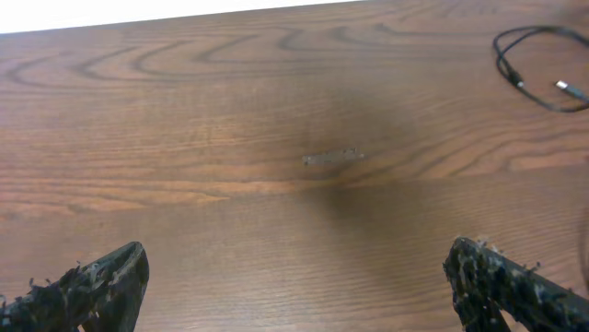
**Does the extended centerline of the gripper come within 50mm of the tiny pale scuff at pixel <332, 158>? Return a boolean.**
False

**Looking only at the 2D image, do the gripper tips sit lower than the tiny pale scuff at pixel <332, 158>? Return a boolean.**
True

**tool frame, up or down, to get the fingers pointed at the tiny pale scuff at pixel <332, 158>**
Down

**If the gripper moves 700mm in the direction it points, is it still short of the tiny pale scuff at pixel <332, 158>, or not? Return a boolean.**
False

